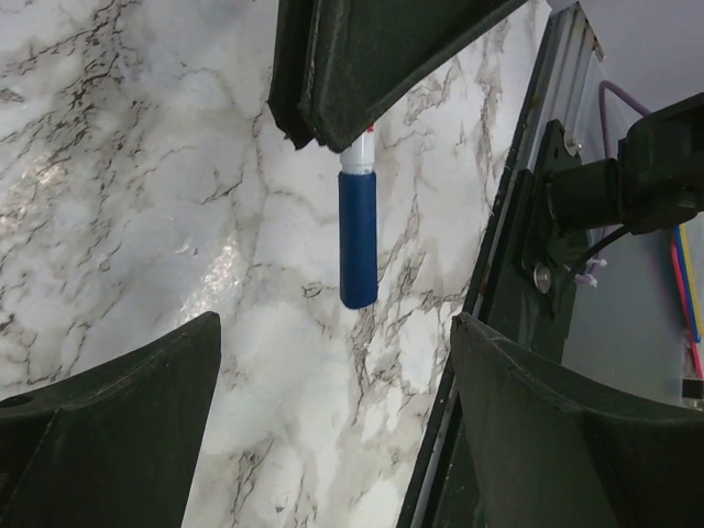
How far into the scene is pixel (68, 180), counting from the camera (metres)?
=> Approximately 0.168 m
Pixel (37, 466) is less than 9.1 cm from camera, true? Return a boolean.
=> True
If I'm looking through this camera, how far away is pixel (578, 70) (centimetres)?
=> Approximately 54.4 cm
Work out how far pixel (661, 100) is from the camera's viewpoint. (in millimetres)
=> Approximately 608 mm
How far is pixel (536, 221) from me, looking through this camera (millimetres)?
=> Approximately 402 mm
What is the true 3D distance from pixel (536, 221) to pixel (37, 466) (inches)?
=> Approximately 16.1 in
